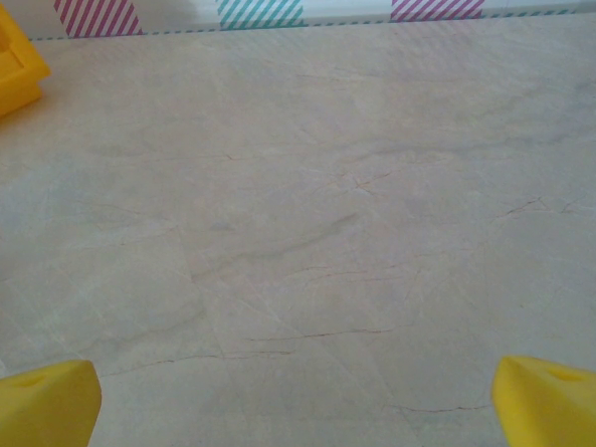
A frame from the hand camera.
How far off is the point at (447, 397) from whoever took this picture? about 15.5 centimetres
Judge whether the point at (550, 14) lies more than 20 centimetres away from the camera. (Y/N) Y
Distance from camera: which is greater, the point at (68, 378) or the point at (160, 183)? the point at (160, 183)
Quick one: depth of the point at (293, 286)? about 19.3 centimetres
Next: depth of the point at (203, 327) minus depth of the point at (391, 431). about 3.3 centimetres
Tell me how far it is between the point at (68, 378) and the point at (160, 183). about 18.2 centimetres
